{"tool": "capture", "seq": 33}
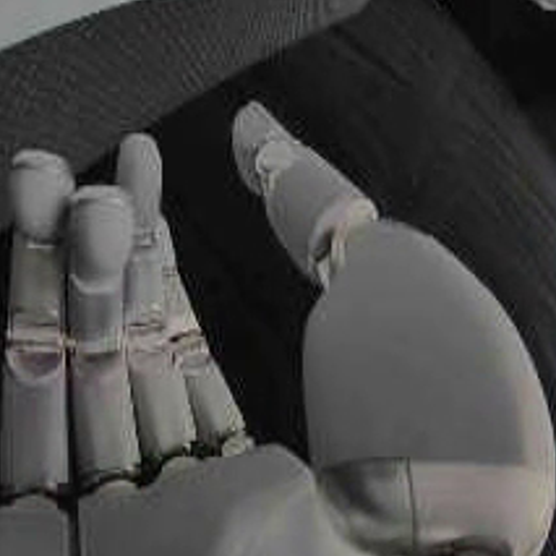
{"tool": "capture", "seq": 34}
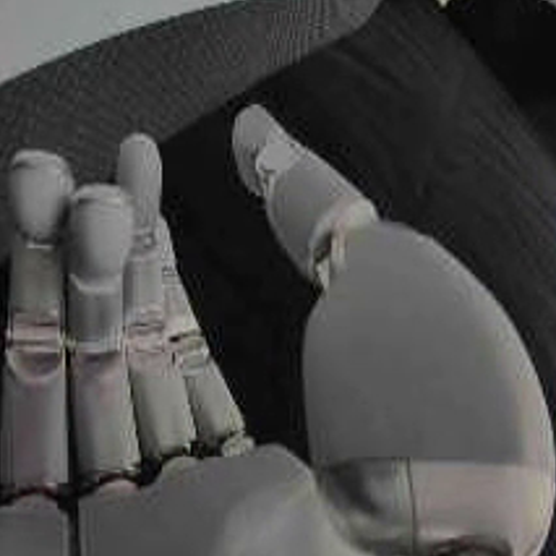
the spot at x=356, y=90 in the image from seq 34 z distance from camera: 110.8 cm
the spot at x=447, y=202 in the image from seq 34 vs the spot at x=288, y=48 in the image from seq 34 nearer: the spot at x=288, y=48 in the image from seq 34
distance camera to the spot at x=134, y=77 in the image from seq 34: 21.7 cm
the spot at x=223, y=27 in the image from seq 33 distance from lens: 28.5 cm
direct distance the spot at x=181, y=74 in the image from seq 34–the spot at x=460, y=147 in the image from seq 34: 138.8 cm
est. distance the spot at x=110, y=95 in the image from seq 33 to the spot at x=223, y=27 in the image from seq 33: 12.2 cm
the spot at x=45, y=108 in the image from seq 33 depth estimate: 17.8 cm
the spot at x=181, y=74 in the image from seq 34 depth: 26.1 cm
